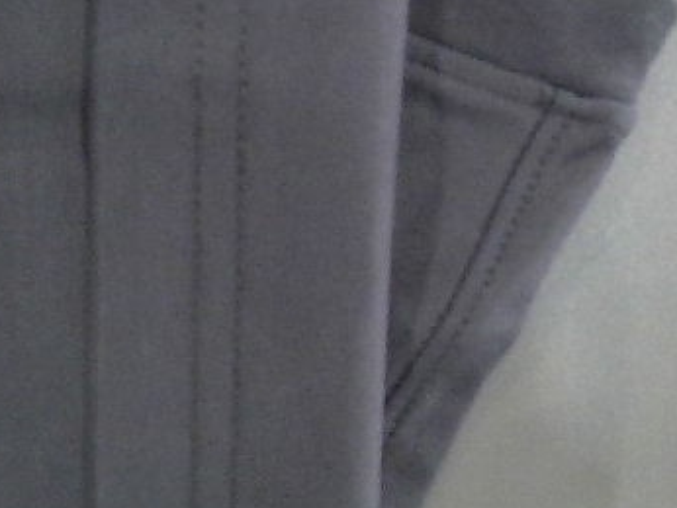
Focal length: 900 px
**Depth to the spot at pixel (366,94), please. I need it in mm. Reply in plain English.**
Roughly 131 mm.

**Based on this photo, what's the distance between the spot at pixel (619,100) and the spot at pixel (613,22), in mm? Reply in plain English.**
Around 12 mm, point to point.

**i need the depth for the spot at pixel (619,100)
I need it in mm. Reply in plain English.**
Looks like 145 mm.

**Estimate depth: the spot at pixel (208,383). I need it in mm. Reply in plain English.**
Around 131 mm.

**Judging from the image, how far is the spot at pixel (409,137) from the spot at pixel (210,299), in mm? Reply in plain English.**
About 39 mm, straight-line.

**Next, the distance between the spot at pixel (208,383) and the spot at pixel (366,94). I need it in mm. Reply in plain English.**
approx 48 mm

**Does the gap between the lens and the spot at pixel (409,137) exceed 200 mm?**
Nope

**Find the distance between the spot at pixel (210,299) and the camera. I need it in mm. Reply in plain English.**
131 mm, roughly.

